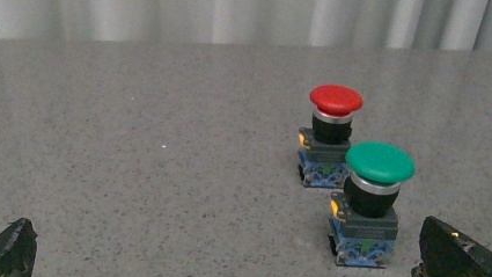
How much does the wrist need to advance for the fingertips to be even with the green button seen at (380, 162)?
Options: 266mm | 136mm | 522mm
136mm
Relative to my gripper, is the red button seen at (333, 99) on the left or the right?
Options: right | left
right
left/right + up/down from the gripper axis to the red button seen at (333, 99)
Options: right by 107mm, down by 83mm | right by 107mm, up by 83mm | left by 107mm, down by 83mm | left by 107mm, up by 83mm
right by 107mm, down by 83mm
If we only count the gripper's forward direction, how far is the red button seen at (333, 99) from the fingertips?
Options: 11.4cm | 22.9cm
22.9cm
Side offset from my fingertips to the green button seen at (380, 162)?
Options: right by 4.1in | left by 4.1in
right by 4.1in
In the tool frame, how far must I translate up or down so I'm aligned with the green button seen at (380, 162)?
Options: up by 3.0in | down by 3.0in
down by 3.0in
